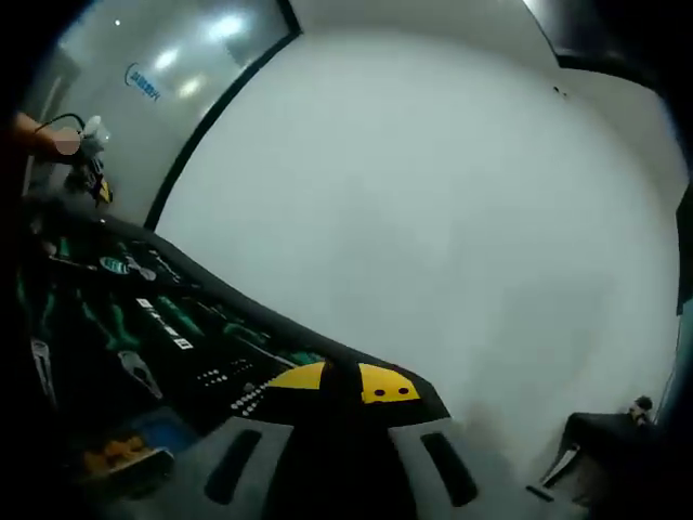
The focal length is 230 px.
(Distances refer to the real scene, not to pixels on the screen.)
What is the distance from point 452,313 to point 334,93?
880mm

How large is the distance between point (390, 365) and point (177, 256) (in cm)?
68.0

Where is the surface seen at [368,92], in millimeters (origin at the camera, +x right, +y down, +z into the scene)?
(96, -638, 709)

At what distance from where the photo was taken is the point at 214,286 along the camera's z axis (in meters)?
0.473

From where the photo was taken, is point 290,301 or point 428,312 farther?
point 290,301

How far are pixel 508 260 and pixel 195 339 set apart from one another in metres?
0.694

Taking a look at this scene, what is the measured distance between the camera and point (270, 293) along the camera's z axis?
0.638 metres

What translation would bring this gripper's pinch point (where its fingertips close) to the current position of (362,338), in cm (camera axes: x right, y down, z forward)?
(3.7, 14.9, 44.1)

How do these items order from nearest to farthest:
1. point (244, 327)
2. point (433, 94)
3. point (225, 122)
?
point (244, 327) → point (433, 94) → point (225, 122)

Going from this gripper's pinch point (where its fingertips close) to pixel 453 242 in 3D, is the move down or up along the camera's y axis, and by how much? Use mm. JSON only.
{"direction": "up", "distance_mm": 101}

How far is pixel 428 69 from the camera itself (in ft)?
2.254

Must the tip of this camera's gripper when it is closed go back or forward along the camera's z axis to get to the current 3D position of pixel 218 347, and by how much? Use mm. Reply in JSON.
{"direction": "forward", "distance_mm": 76}

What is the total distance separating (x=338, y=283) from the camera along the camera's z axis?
605 millimetres

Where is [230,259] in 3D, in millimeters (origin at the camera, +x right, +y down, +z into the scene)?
(-370, 1, 687)

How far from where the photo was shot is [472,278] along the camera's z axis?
534 mm

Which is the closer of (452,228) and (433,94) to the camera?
(452,228)

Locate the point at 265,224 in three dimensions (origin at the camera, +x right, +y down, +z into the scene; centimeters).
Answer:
(-24.1, -10.7, 68.1)

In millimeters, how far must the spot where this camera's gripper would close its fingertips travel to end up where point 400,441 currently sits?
79

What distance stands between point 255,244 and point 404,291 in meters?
0.462

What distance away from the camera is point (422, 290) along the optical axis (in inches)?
21.97

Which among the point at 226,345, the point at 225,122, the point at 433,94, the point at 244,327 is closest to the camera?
the point at 226,345

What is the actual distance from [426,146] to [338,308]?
1.807 ft

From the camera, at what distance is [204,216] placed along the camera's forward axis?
0.748m

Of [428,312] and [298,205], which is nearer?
[428,312]

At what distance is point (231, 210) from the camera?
0.722 m

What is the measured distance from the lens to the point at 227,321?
0.953ft

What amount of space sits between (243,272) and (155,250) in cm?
29.7
